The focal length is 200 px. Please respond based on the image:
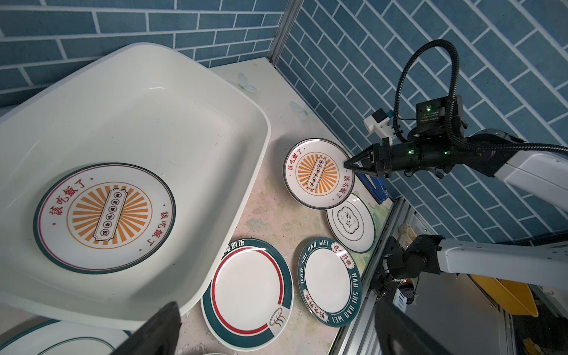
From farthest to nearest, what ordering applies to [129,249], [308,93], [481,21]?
[308,93] > [481,21] > [129,249]

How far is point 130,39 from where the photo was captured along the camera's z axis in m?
0.413

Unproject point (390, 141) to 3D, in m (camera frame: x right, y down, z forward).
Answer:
(0.251, -0.108, 0.438)

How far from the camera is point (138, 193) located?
0.348 meters

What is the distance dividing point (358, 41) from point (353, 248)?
0.594 meters

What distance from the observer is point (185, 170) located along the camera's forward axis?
42.4 centimetres

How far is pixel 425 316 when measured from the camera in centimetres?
56.1

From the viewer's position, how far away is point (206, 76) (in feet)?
1.500

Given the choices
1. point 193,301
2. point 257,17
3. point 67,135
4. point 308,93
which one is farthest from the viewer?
point 308,93

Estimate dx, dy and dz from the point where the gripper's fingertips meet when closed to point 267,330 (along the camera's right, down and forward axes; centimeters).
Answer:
(-1.5, 18.2, 27.0)

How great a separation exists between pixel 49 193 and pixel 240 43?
1.999 feet

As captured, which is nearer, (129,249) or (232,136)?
(129,249)

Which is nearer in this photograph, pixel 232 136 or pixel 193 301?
pixel 193 301

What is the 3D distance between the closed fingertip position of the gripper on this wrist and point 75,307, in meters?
0.279

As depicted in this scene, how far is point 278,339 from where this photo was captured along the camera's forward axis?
0.377 meters

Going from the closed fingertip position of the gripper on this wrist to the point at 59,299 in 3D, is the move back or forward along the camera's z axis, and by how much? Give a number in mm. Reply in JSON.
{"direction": "forward", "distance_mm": 141}

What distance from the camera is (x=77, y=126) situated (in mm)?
343

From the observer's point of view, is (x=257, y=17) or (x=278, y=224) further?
(x=257, y=17)

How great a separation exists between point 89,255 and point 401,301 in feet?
2.269

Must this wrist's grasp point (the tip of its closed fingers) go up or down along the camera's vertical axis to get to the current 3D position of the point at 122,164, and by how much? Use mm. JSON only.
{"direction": "up", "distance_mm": 103}

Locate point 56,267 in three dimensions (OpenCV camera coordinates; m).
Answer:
(-0.307, 0.094, 0.277)

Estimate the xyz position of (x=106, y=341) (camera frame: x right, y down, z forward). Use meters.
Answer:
(-0.234, 0.188, 0.271)

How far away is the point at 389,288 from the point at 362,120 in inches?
20.67

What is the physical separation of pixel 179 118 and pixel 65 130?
19.5 cm

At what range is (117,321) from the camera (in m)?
0.226

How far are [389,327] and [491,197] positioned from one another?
0.806m

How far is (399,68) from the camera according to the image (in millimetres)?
595
